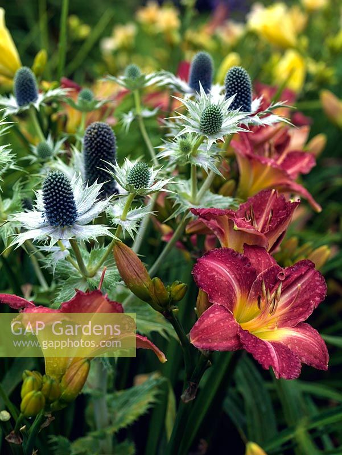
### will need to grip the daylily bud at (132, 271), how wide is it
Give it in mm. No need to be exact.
About 19 mm across.

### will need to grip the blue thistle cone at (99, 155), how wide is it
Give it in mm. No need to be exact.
About 26 mm across.

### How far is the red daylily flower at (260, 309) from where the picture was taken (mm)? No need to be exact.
Estimated at 552 mm.

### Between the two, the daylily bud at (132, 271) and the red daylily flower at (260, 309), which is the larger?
The red daylily flower wins.

